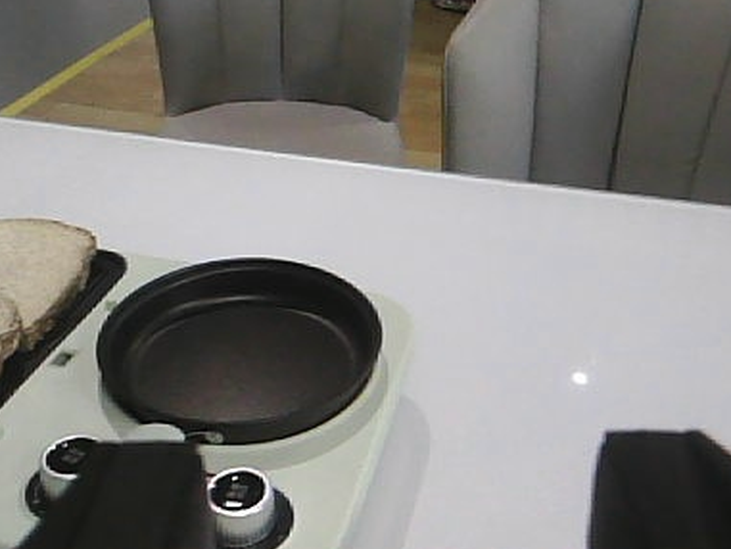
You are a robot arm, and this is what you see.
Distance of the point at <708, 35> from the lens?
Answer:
Around 122.2 centimetres.
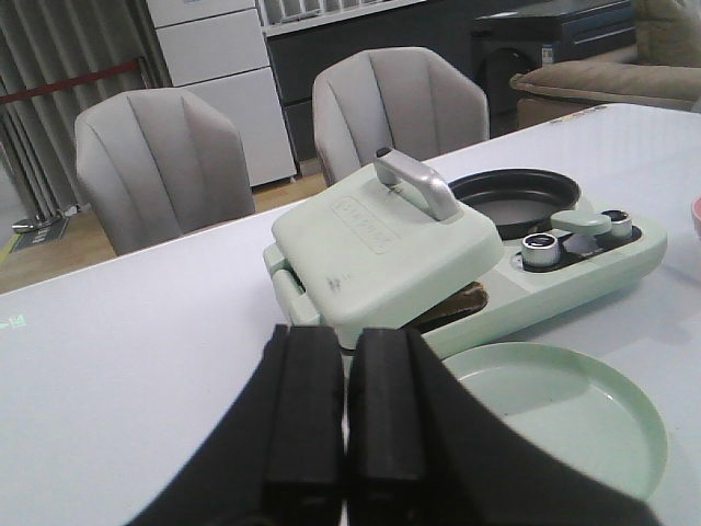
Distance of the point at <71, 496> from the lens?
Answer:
Around 43.9 centimetres.
